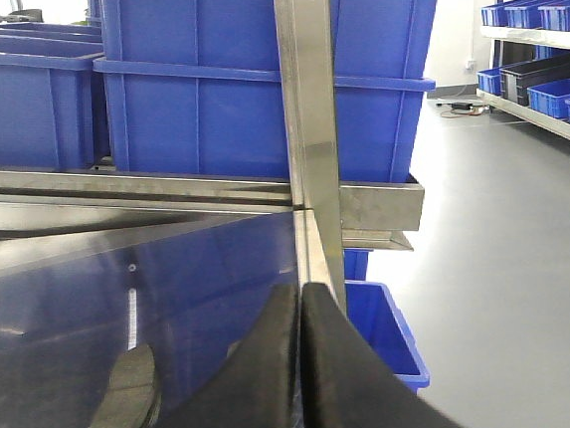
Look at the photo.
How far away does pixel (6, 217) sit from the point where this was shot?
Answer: 654 mm
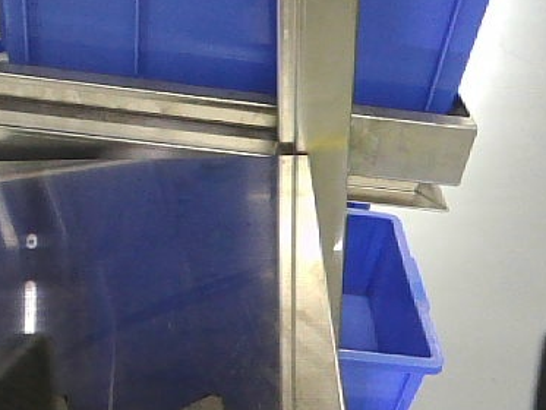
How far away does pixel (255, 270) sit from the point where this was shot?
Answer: 507 mm
